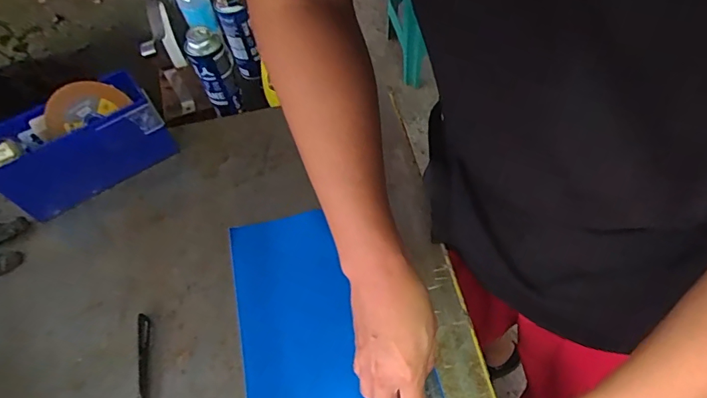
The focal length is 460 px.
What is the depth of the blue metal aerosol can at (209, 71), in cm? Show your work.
Edges: (192, 27), (235, 114)
Actual size ≈ 18.3 cm
Size in the image = sqrt((235 - 192)^2 + (114 - 27)^2) = 97 px
Distance from the camera = focal length * actual size / size in the image = 460 * 18.3 / 97 = 86.8 cm
